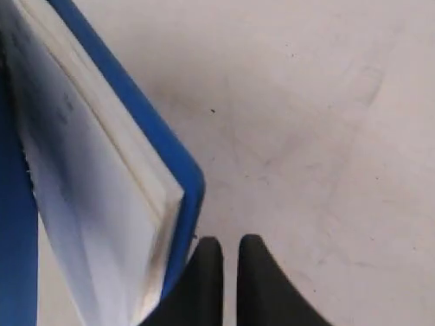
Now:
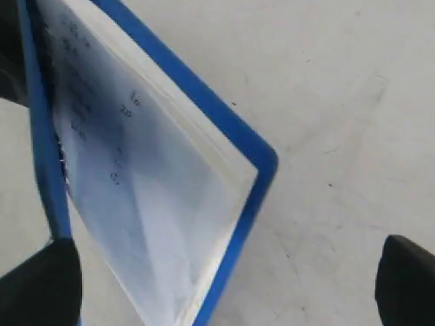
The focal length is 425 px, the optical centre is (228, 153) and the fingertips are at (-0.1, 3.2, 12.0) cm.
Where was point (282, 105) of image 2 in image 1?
[262, 110]
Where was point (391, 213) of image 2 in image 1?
[384, 245]
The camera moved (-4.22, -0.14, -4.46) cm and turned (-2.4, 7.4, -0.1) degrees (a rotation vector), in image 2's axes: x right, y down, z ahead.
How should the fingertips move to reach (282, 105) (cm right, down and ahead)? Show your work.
Match in image 1: (262, 110)
Lens distortion: small
With the camera's turn undone = (262, 110) rotated by (2.4, -7.4, 0.1) degrees = (207, 92)
Shift in x = 207 - 282 = -75 px
Pixels from centre = 207 - 228 = -21 px
Depth = (focal length * move right - pixels from centre * move ahead) / shift = (425 * (-4.22) - (-21) * (-4.46)) / (-75) = (-1793.5 - 93.66) / (-75) = -1887.16 / (-75) = 25.2 cm
Right of the camera = (x - centre x) * depth / focal length = (282 - 228) * 25.2 / 425 = 3.2 cm
Down from the camera = (y - centre y) * depth / focal length = (105 - 153) * 25.2 / 425 = -2.8 cm
From the fingertips = (right, down, depth) - fingertips = (3.2, -2.8, 25.2) - (-0.1, 3.2, 12.0) = (3.3, -6.0, 13.2) cm
Would the fingertips close on that exact spot? no
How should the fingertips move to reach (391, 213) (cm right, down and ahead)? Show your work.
Match in image 1: (384, 245)
Lens distortion: small
With the camera's turn undone = (384, 245) rotated by (2.4, -7.4, 0.1) degrees = (323, 224)
Shift in x = 323 - 391 = -68 px
Pixels from centre = 323 - 228 = 95 px
Depth = (focal length * move right - pixels from centre * move ahead) / shift = (425 * (-4.22) - 95 * (-4.46)) / (-68) = (-1793.5 - (-423.7)) / (-68) = -1369.8 / (-68) = 20.1 cm
Right of the camera = (x - centre x) * depth / focal length = (391 - 228) * 20.1 / 425 = 7.7 cm
Down from the camera = (y - centre y) * depth / focal length = (213 - 153) * 20.1 / 425 = 2.8 cm
From the fingertips = (right, down, depth) - fingertips = (7.7, 2.8, 20.1) - (-0.1, 3.2, 12.0) = (7.8, -0.4, 8.1) cm
Would the fingertips close on that exact spot? no
